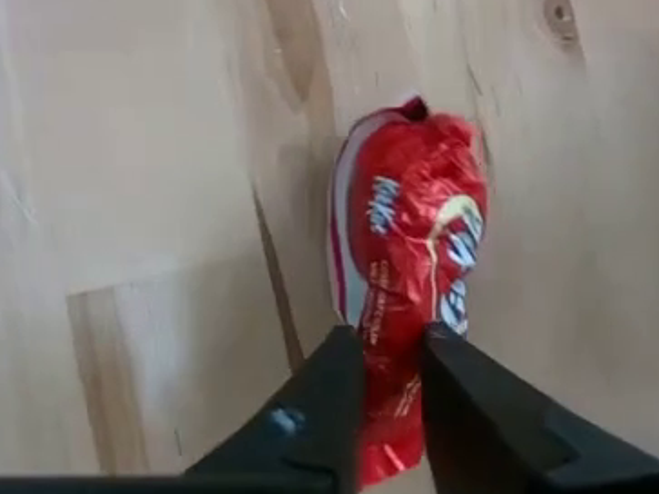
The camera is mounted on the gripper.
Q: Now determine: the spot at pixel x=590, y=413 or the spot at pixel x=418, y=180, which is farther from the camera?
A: the spot at pixel x=590, y=413
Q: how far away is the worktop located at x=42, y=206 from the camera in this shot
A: 126 mm
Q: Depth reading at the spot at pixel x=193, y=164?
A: 131 mm
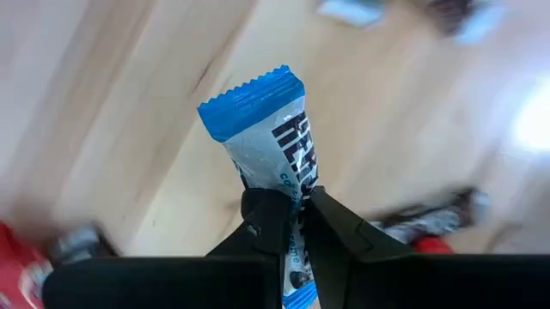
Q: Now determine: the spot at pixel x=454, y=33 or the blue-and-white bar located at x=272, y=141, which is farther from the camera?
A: the spot at pixel x=454, y=33
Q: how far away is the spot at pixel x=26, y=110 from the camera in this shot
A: 137 mm
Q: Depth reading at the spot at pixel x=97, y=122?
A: 144 mm
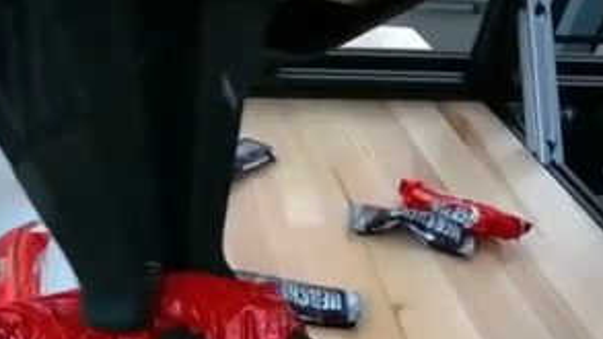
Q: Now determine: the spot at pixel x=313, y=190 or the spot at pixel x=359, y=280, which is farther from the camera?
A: the spot at pixel x=313, y=190
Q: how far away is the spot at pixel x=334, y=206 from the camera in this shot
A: 486 mm
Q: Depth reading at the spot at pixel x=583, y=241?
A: 502 mm
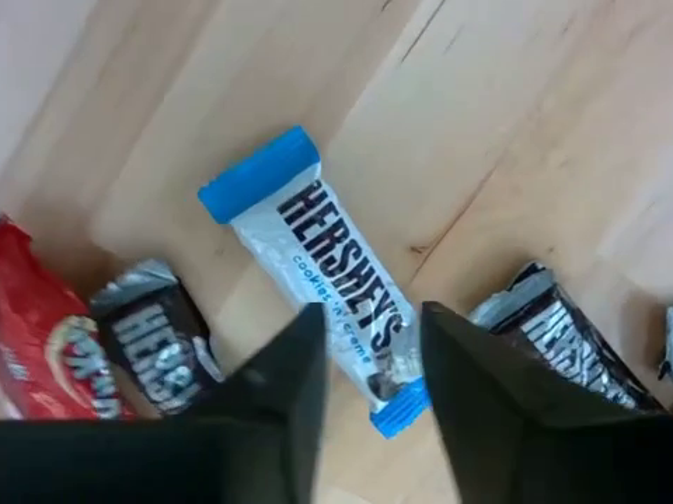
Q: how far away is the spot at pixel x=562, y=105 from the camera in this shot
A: 131 mm
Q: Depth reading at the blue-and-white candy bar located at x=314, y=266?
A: 120 mm
